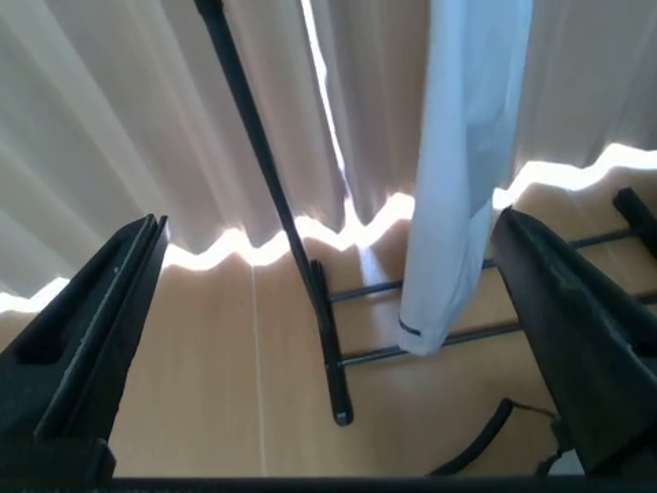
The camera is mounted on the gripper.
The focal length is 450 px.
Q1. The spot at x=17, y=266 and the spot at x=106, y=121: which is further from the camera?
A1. the spot at x=17, y=266

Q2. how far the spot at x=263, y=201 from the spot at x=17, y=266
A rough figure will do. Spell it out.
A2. sixty-four centimetres

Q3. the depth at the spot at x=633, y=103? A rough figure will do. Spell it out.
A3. ninety-one centimetres

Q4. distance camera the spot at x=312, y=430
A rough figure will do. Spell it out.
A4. eighty-eight centimetres

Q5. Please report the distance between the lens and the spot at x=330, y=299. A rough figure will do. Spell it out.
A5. one hundred four centimetres

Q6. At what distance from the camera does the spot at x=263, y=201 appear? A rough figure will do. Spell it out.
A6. one hundred one centimetres

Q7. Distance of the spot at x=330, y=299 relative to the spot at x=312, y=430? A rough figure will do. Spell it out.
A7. twenty-nine centimetres

